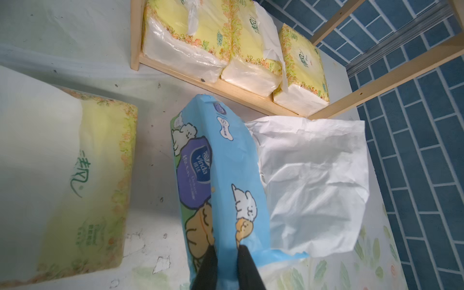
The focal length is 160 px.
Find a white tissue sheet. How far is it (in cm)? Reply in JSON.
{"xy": [313, 154], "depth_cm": 14.1}
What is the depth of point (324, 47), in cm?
54.0
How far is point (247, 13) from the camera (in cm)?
22.3
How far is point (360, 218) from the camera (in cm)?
11.9
